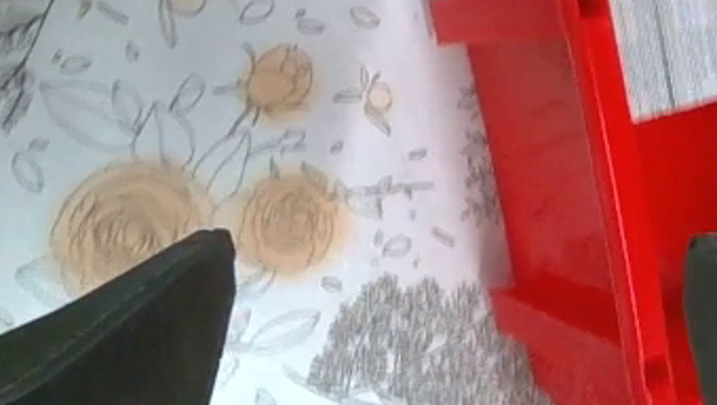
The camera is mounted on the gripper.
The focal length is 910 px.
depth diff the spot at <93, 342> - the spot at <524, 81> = -13.8cm
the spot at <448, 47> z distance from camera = 26.8cm
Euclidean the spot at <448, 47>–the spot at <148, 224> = 9.8cm
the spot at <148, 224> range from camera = 24.6cm
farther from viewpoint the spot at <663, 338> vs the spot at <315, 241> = the spot at <315, 241>
